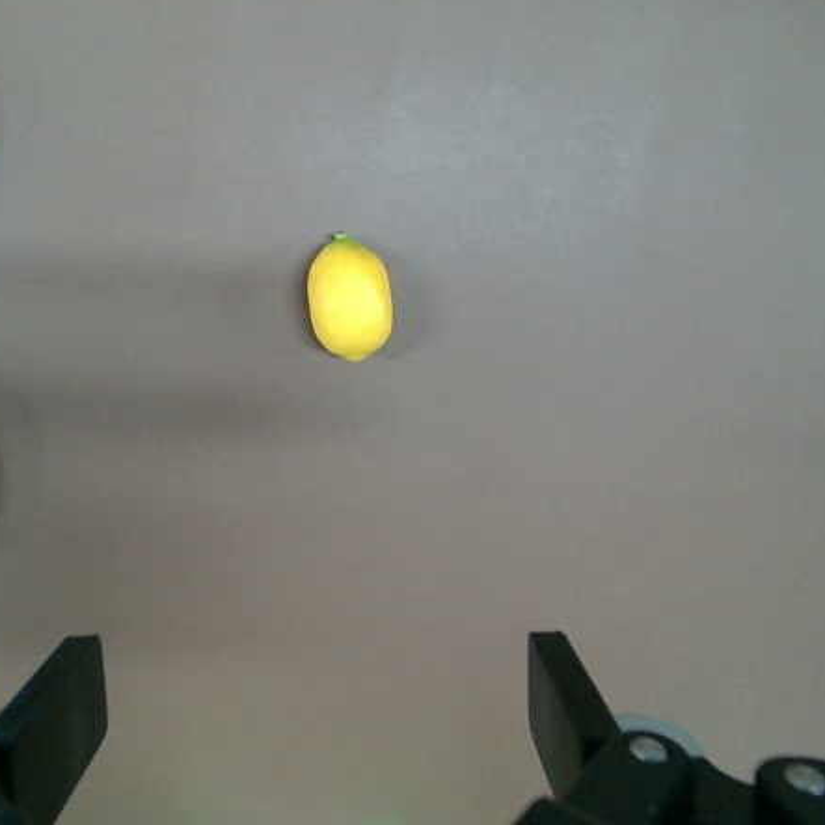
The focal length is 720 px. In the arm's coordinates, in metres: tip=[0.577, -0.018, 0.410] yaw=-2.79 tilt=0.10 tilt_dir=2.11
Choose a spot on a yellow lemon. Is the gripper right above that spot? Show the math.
Yellow lemon: pixel (351, 300)
Going straight down, the gripper lands at: (335, 353)
Offset right in the image ≈ 0.012 m
Offset up in the image ≈ 0.040 m
Image right, in the arm's axes = (cos(yaw), sin(yaw)) = (cos(-2.79), sin(-2.79)) = (-0.939, -0.344)
Image up, in the arm's axes = (-sin(yaw), cos(yaw)) = (0.344, -0.939)
Move = offset right × image right + offset up × image up = 0.012 × (-0.939, -0.344) + 0.040 × (0.344, -0.939) = (0.002, -0.042) m
Goal = tip + move = (0.577, -0.018) + (0.002, -0.042) = (0.579, -0.060) m
Length of the move = √(0.002² + (-0.042)²) = 0.042 m
Lined up (within 0.02 m)? 0.042 ≥ 0.02, so no
